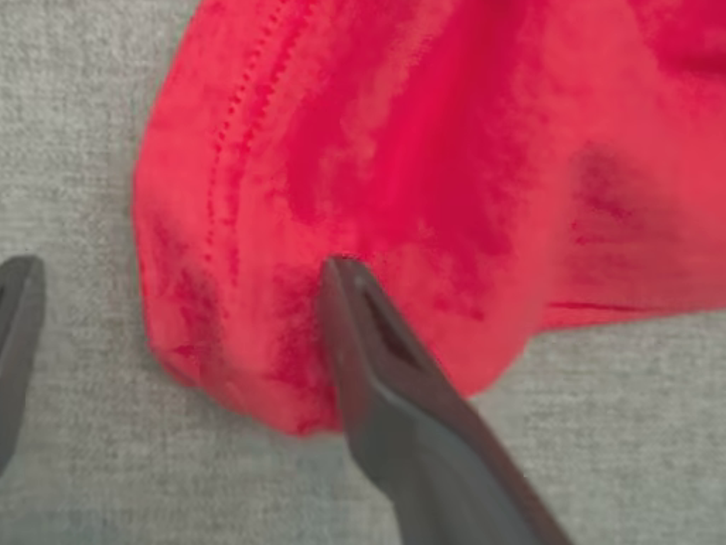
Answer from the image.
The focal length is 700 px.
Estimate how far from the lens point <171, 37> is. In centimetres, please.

about 11.0 centimetres

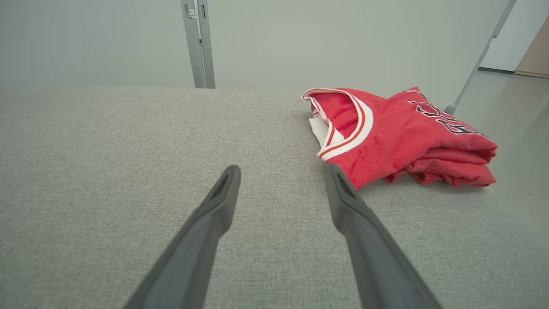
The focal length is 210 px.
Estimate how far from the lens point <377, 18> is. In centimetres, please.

about 64.4 centimetres

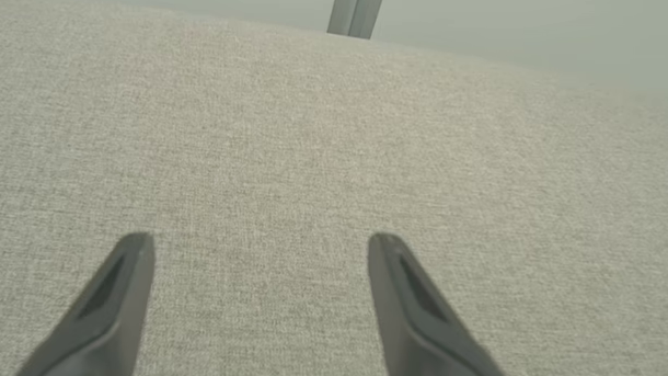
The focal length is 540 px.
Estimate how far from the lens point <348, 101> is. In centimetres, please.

about 34.6 centimetres

